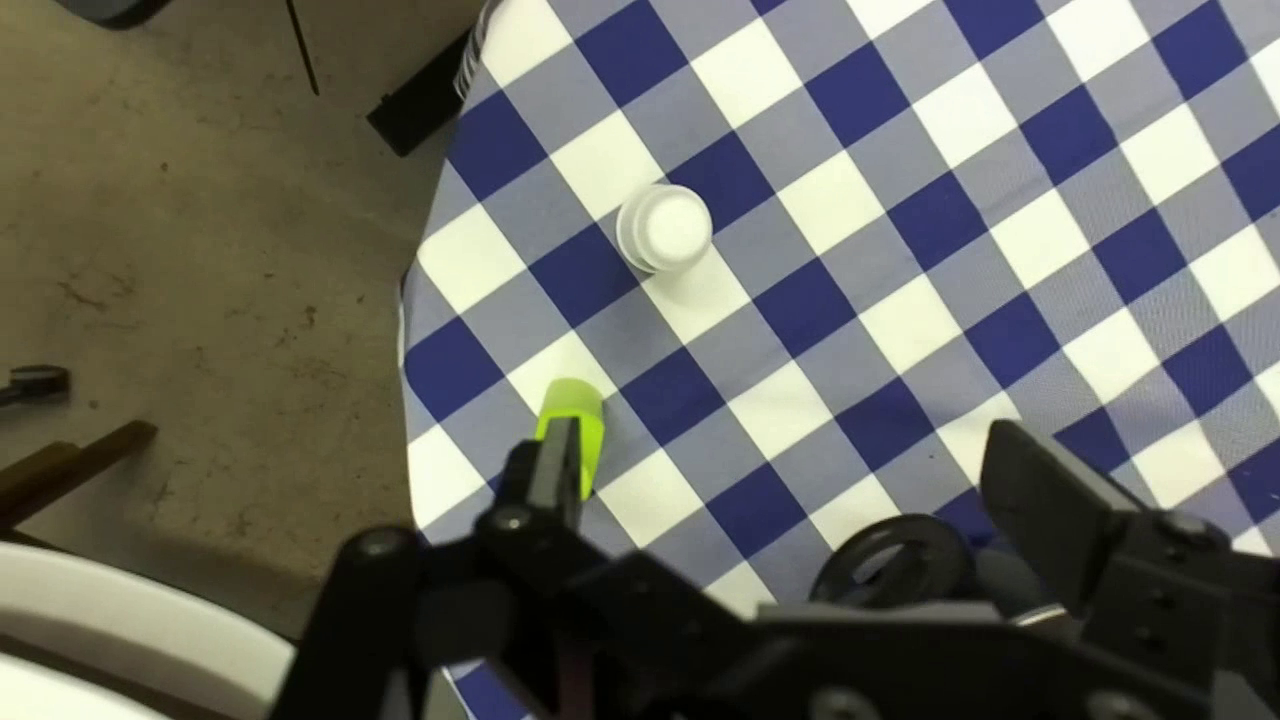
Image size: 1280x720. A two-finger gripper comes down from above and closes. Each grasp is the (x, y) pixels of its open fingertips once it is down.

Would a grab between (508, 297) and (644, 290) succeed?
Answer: No

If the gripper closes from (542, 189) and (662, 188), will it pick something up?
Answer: No

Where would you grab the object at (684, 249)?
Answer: [[641, 175], [690, 285]]

